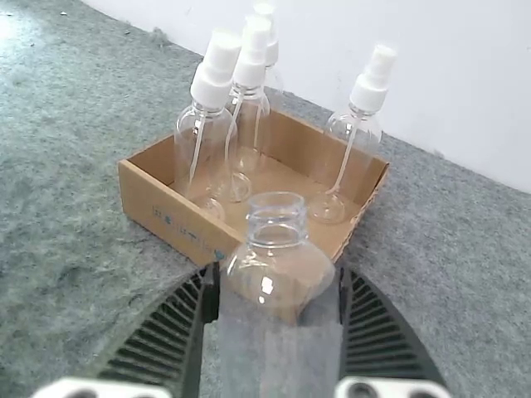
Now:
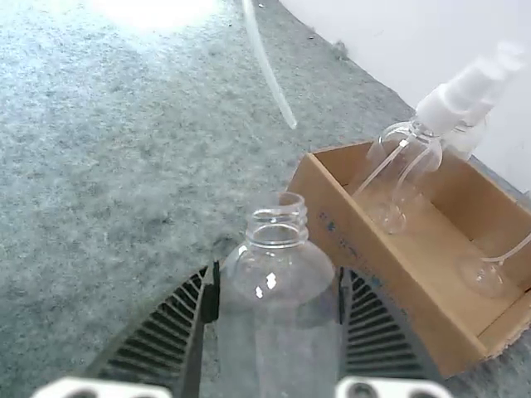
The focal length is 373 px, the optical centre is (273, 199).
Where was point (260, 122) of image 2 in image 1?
[87, 138]
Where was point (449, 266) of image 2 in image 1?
hidden
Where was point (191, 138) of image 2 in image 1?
[9, 176]
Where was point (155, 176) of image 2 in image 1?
out of view
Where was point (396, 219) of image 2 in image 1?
[242, 185]
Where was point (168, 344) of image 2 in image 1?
on the gripper
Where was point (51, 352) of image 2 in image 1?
out of view
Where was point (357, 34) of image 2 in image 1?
[172, 17]
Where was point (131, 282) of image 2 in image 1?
out of view
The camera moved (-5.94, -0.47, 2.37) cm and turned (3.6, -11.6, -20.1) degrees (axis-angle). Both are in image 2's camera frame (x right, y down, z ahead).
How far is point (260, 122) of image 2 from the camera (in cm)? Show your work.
In image 1: (87, 138)
Lens distortion: small
Without the rotation = (87, 138) rotated by (-3.6, 11.6, 20.1) degrees = (199, 122)
Shift in x = 199 - 260 = -61 px
Pixels from centre = 199 - 273 = -74 px
Depth = (focal length · move right - pixels from centre · move ahead) / shift = (373 · (-5.94) - (-74) · 2.37) / (-61) = (-2215.62 - (-175.38)) / (-61) = -2040.24 / (-61) = 33.4 cm
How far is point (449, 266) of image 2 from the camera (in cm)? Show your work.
In image 1: hidden, so can't triangulate
Depth by eye ≈ 29.6 cm
